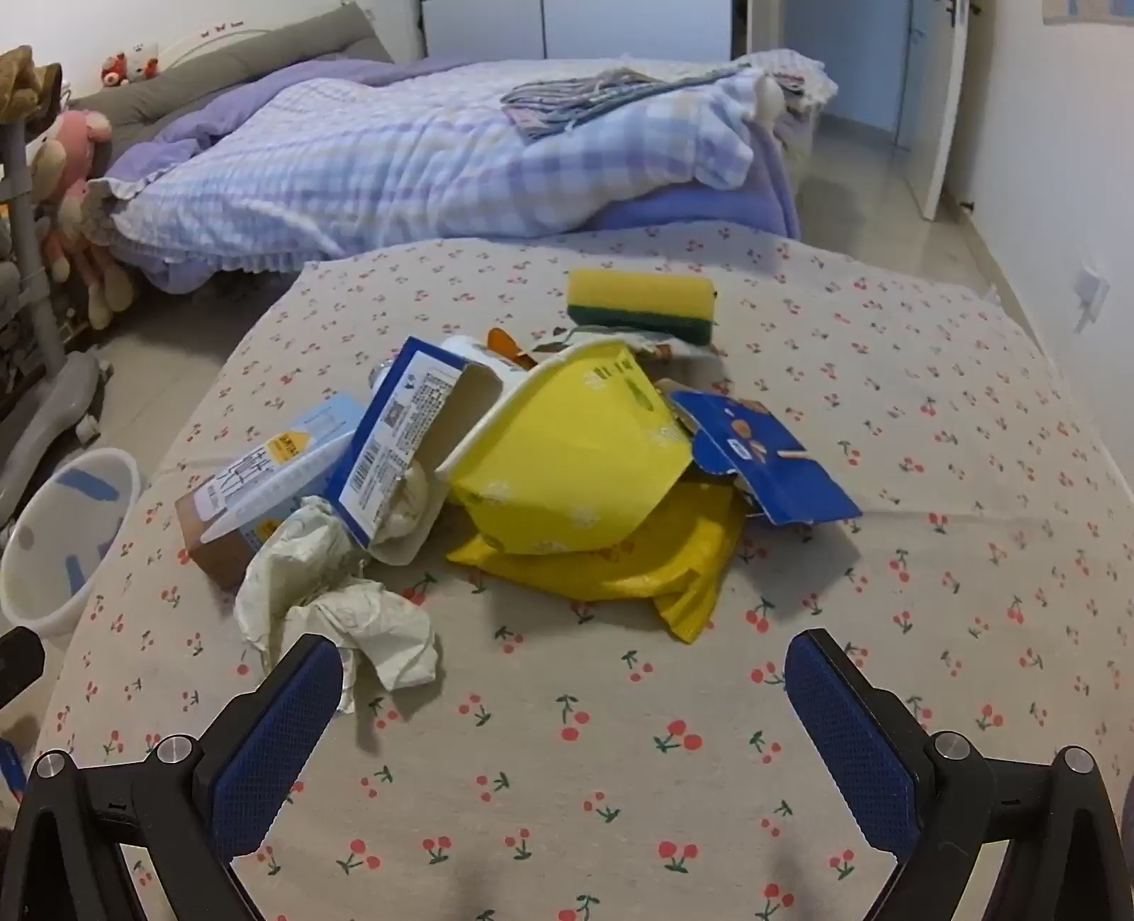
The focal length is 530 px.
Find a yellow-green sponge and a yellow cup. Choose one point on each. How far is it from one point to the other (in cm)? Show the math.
Yellow-green sponge: pixel (642, 305), depth ≈ 28.9 cm
Yellow cup: pixel (568, 468), depth ≈ 19.2 cm
Offset in the image plane ≈ 10.4 cm
Depth offset = 28.9 − 19.2 = 9.7 cm
Total distance = √(offset in the image plane² + depth offset²) = √(10.4² + 9.7²) = 14.2 cm
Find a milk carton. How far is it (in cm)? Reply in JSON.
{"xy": [263, 482], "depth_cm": 22.4}
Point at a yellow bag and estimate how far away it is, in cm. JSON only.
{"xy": [638, 560], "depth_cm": 21.1}
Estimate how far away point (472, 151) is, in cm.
48.3
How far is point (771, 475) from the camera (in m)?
0.214
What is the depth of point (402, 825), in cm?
15.7
